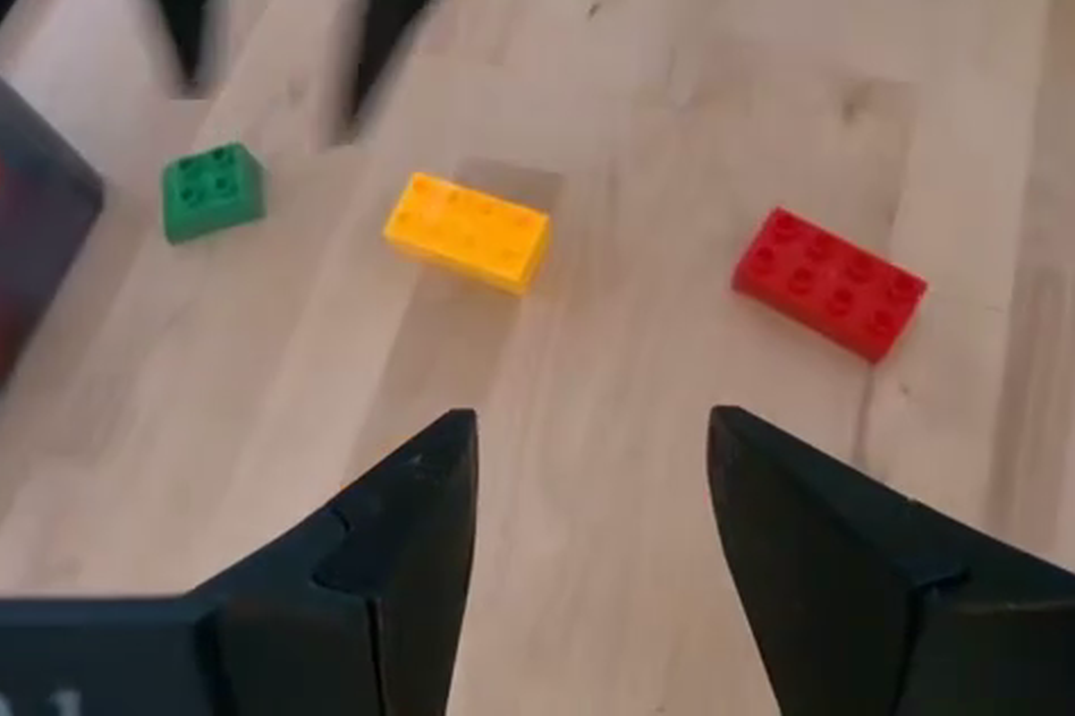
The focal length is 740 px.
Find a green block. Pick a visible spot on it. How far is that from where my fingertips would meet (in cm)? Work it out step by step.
Where the fingertips would meet: pixel (595, 443), depth ≈ 11.0 cm
Green block: pixel (214, 191), depth ≈ 33.0 cm
Ahead = object depth − fingertip depth = 33.0 − 11.0 = 22.0 cm
Right of the fingertips ≈ -15.1 cm
Down from the fingertips ≈ -7.5 cm
Straight-line distance = √(ahead² + right² + down²) = √(22.0² + (-15.1)² + (-7.5)²) = 27.7 cm
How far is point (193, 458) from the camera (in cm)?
31.0
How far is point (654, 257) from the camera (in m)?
0.311
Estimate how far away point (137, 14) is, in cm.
40.2
